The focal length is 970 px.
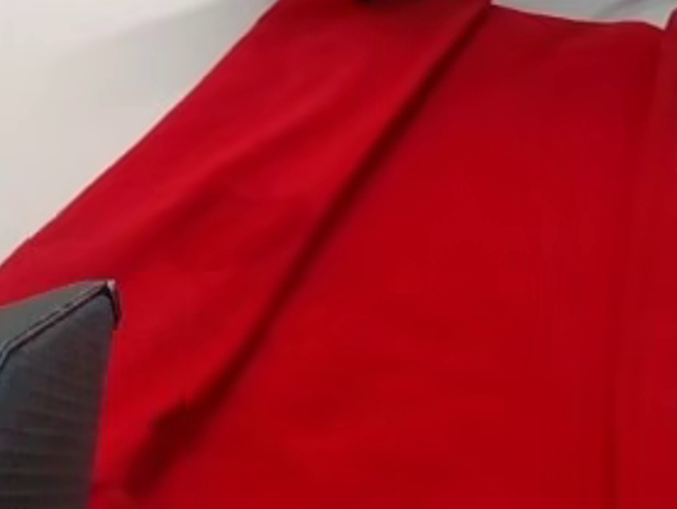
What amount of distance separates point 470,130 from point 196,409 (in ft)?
0.48

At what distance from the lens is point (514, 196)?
280mm

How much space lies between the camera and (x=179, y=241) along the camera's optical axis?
251 mm

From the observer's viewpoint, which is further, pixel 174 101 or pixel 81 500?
pixel 174 101

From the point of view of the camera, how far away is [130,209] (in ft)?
0.86

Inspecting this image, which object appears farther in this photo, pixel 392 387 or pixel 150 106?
pixel 150 106

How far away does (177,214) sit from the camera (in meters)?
0.26

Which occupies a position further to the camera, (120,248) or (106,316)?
(120,248)

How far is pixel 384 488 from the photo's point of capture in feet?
0.64

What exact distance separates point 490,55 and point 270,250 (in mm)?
148

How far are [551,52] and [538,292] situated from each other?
144 millimetres

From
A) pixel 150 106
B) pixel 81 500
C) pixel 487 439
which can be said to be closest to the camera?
pixel 81 500

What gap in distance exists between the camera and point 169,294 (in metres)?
0.23

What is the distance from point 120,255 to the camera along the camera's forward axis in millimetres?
245

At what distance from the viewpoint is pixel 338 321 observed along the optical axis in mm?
233

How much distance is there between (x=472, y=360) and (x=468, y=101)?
12.7 cm

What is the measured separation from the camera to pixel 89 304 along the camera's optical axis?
9.5 cm

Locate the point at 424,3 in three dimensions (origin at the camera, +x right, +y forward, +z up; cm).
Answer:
(3.5, 38.8, 10.1)

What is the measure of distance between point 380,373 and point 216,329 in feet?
0.13

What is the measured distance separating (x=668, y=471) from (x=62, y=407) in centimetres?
15.3

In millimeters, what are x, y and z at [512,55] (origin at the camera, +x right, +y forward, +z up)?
(64, 356, 74)

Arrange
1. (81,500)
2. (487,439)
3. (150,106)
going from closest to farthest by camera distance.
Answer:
(81,500) < (487,439) < (150,106)

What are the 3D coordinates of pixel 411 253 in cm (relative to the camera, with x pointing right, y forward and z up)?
(1.9, 25.6, 0.0)
